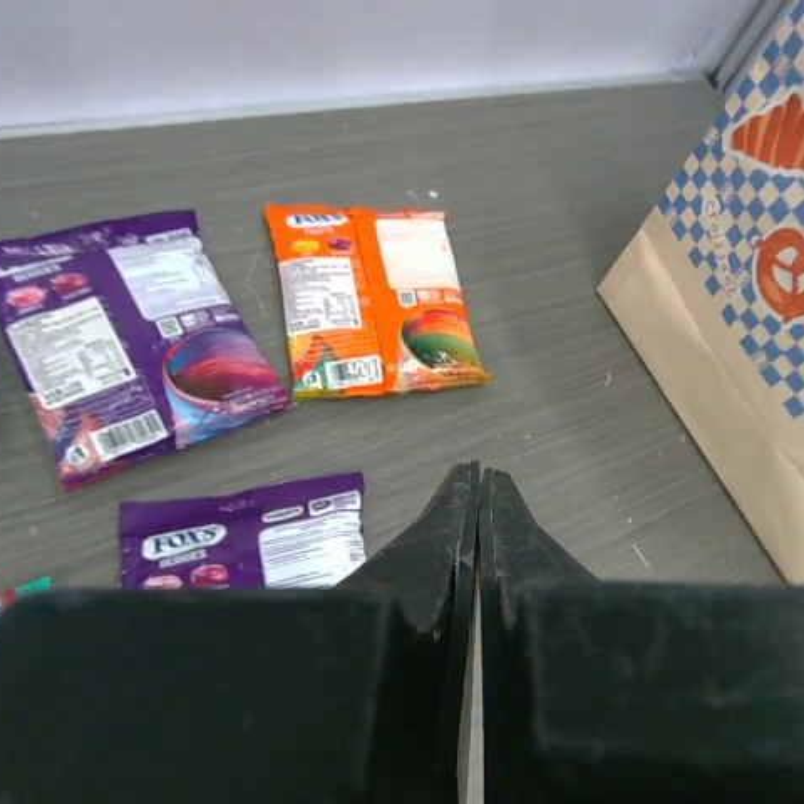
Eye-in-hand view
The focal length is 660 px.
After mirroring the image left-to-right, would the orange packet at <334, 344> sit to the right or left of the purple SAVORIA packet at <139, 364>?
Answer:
Left
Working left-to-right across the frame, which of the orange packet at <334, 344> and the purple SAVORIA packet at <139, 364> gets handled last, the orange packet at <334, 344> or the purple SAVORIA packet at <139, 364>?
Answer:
The orange packet
